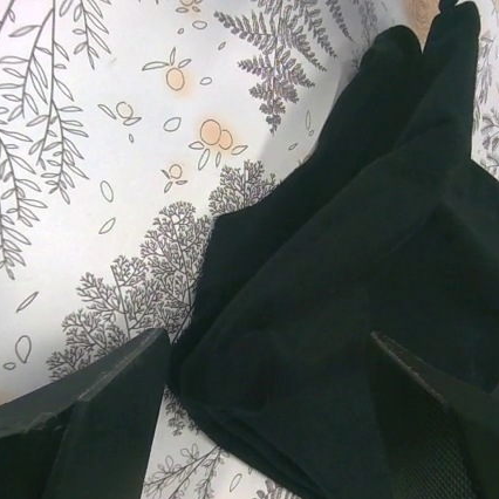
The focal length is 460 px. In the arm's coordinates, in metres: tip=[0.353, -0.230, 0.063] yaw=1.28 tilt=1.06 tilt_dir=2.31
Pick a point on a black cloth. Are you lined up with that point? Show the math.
Black cloth: pixel (389, 234)
Going straight down, the gripper lands at: (220, 333)
Offset right in the picture ≈ 0.053 m
Offset up in the picture ≈ 0.036 m
Picture right, in the arm's axes = (cos(yaw), sin(yaw)) = (cos(1.28), sin(1.28)) = (0.287, 0.958)
Picture up, in the arm's axes = (-sin(yaw), cos(yaw)) = (-0.958, 0.287)
Move = offset right × picture right + offset up × picture up = 0.053 × (0.287, 0.958) + 0.036 × (-0.958, 0.287) = (-0.019, 0.061) m
New position = tip + move = (0.353, -0.230) + (-0.019, 0.061) = (0.334, -0.169) m
Distance to move = √((-0.019)² + 0.061²) = 0.064 m
Lined up (within 0.02 m)? 0.064 ≥ 0.02, so no
